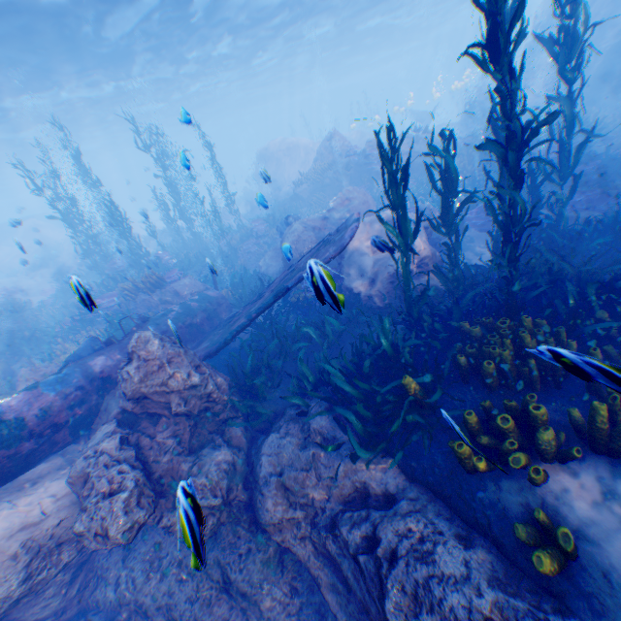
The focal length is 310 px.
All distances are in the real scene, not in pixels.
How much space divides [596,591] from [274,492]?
3771 millimetres

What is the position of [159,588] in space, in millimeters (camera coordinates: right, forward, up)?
(-2697, 5551, -4970)

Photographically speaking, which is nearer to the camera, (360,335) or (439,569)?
(439,569)

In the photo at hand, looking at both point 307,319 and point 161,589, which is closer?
point 161,589

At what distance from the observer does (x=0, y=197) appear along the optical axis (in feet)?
197

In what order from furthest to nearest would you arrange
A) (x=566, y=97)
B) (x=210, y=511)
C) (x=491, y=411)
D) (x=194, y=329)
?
(x=194, y=329) → (x=566, y=97) → (x=210, y=511) → (x=491, y=411)

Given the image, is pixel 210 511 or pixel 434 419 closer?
pixel 434 419

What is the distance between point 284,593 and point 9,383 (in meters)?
11.2

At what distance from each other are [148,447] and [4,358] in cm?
1286

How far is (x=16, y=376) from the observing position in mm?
11883

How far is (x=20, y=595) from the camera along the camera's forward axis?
14.5 feet

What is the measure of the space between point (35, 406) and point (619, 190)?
16560 millimetres

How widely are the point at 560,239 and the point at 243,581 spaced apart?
969 cm

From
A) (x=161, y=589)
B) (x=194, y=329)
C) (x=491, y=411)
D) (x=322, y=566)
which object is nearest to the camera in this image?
(x=491, y=411)

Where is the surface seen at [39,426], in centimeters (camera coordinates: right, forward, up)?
(-489, 560, -209)

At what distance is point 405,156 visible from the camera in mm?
16500

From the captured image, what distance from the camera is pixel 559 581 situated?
9.28ft

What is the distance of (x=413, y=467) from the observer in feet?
14.4

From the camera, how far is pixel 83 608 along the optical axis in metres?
5.94

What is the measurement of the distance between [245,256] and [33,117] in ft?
80.5

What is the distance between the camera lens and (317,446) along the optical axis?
203 inches

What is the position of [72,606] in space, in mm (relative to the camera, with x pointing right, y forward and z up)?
(-4486, 5848, -5583)

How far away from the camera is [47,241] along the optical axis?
33469 mm
